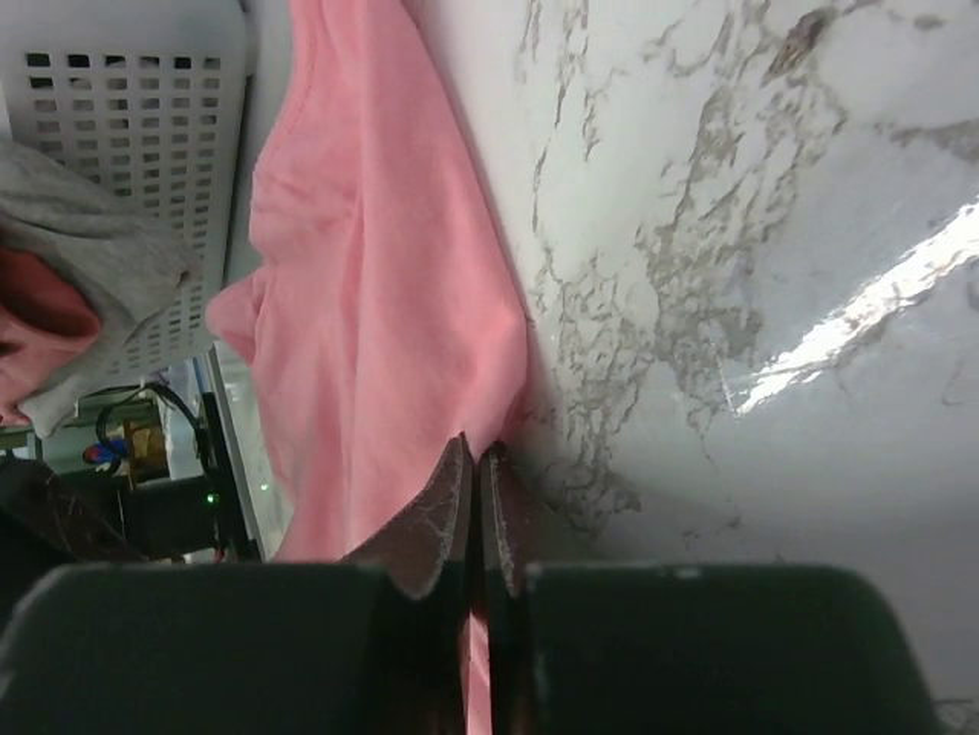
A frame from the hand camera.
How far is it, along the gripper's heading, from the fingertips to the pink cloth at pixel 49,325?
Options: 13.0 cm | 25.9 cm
13.0 cm

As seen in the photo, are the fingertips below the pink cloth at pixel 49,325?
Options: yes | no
yes

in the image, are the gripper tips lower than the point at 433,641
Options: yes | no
no

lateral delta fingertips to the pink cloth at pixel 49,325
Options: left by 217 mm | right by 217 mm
left by 217 mm

